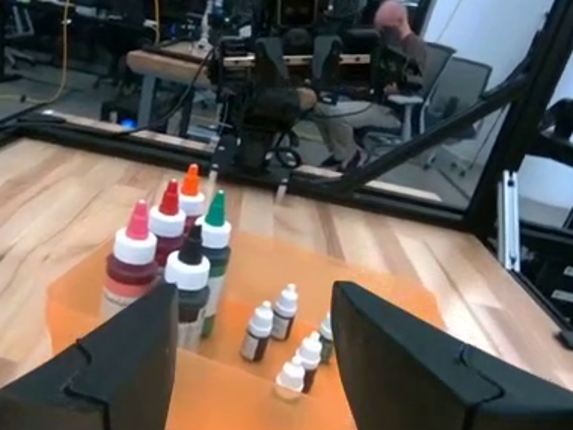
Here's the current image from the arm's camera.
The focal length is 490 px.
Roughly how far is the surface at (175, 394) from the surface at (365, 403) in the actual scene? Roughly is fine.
24 cm or so.
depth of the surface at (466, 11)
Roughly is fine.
404 cm.
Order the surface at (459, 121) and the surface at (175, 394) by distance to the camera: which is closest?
The nearer one is the surface at (175, 394).
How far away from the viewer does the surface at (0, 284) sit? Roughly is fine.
Roughly 40 cm from the viewpoint.
